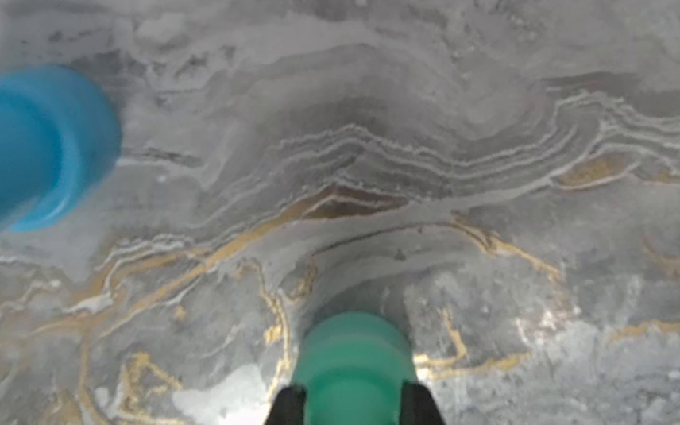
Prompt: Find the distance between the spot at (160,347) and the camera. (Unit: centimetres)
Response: 12.6

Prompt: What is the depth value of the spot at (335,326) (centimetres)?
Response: 11.6

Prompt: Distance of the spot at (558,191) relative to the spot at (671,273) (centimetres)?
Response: 3.1

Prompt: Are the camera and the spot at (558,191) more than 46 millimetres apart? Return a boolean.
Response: True

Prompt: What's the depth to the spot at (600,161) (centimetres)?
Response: 10.5

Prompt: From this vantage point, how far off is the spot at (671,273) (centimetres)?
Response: 11.3

